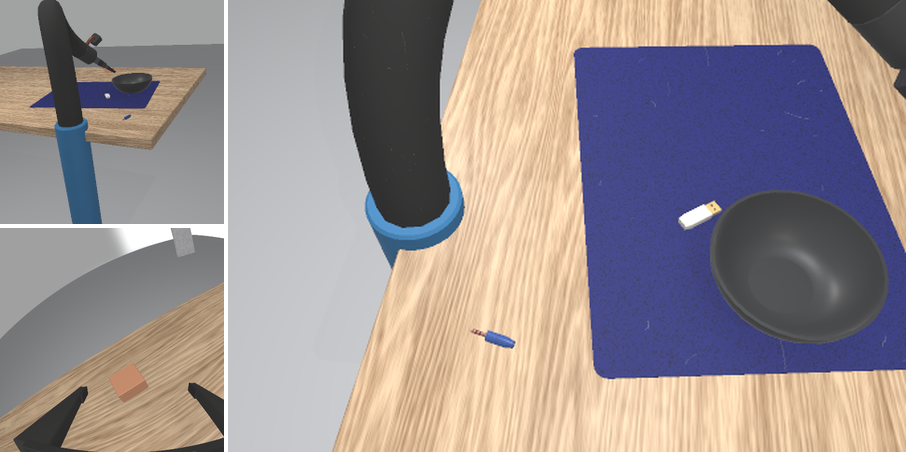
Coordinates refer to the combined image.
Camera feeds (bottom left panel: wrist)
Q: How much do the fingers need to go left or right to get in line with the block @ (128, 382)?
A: left by 0.4in
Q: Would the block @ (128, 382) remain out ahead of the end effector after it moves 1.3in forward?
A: no
